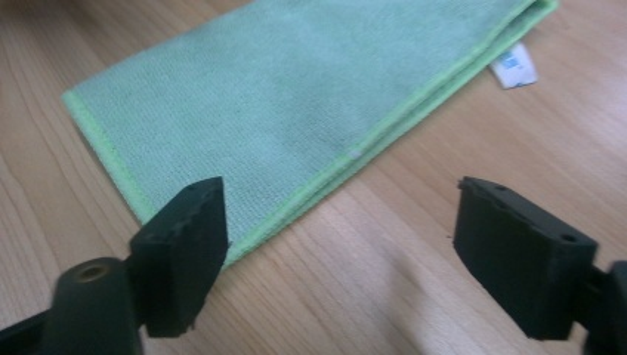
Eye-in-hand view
How far is the spot at column 45, row 43 from where the picture was taken?
Around 192 millimetres

The spot at column 626, row 176 — depth?
Around 149 millimetres

the depth at the spot at column 123, row 252?
Around 133 millimetres

What is the distance between the camera and the spot at column 261, row 190?
Around 138 millimetres

From this vantage point, how far off is the spot at column 191, row 194?
Around 82 millimetres

Quick one: depth of the spot at column 86, row 244?
Around 135 millimetres

distance from camera to the spot at column 397, row 130?
Around 156 millimetres

How far does the spot at column 261, row 190 sit from the spot at column 86, row 244?
Around 77 millimetres

